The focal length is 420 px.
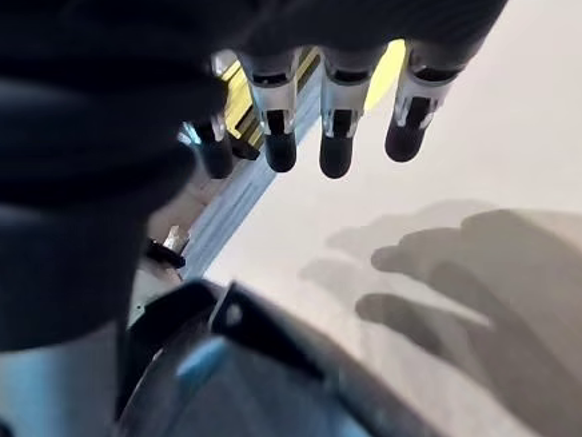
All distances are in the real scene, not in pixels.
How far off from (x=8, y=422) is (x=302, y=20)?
0.286 ft

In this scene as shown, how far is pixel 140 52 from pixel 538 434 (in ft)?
0.456

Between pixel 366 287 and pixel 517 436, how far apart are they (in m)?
0.090

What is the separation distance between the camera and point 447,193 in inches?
7.85

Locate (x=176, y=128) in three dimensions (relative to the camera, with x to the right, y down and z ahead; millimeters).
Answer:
(-17, -13, 63)

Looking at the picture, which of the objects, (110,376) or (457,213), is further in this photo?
(457,213)

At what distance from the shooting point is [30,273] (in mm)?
55

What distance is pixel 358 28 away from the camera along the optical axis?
3.26 inches

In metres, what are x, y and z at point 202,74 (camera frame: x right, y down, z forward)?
(-0.013, -0.022, 0.063)

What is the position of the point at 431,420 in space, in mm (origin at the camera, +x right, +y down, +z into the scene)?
(48, 69, 145)

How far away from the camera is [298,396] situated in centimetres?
16.1

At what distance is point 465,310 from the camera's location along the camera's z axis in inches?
6.32

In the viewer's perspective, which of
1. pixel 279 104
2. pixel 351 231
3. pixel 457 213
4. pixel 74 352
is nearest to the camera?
pixel 74 352

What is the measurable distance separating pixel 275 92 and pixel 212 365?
13.3cm

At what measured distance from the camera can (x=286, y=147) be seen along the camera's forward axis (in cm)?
15.9

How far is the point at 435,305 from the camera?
17.1 centimetres

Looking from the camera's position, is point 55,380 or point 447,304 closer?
point 55,380

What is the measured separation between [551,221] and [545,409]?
66mm

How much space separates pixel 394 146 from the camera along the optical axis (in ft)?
0.502

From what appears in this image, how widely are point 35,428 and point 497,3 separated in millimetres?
113

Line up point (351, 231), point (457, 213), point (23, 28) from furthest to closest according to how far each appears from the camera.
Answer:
point (351, 231) → point (457, 213) → point (23, 28)

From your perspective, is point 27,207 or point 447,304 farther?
point 447,304

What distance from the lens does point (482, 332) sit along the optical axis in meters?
0.151
